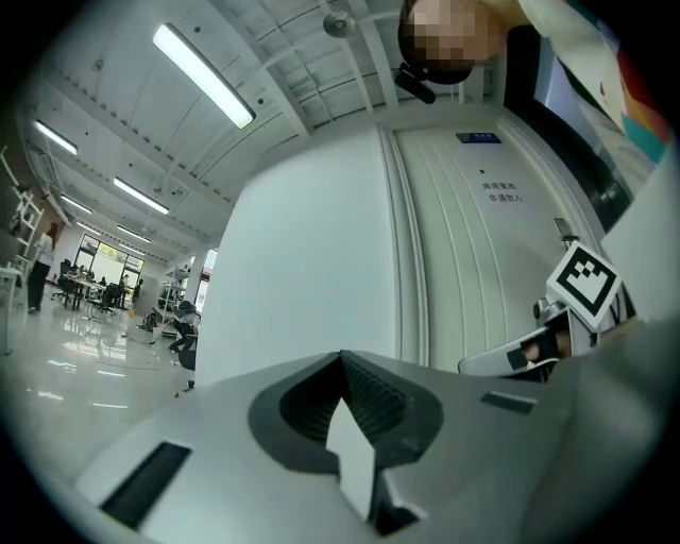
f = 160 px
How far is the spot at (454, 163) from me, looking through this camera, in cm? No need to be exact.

~72 centimetres.

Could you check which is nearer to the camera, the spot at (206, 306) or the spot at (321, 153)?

The spot at (206, 306).

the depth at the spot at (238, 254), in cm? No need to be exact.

~106 centimetres.

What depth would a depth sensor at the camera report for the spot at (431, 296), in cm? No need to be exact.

~56 centimetres.

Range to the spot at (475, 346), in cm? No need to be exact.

~44 centimetres.

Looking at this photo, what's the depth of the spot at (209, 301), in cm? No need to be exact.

~102 centimetres.

